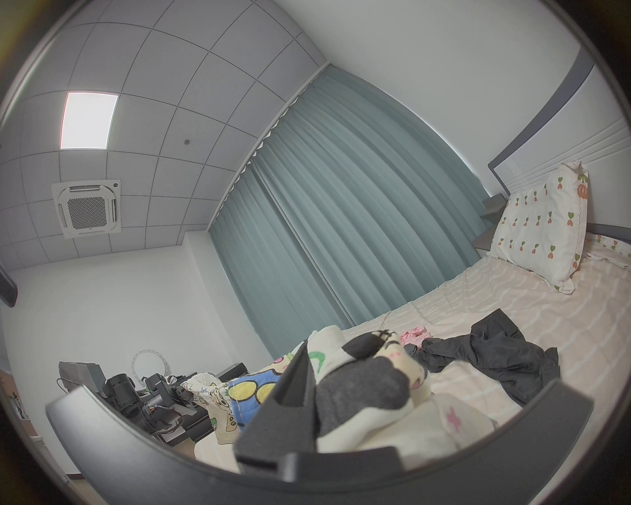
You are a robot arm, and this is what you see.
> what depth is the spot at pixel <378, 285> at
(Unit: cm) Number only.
151.5
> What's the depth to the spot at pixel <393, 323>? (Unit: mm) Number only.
991
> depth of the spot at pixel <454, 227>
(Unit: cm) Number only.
113.7
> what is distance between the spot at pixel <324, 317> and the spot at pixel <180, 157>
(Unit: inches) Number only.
100.4
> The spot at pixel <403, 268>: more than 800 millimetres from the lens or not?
yes
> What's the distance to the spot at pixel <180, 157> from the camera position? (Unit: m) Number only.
1.532
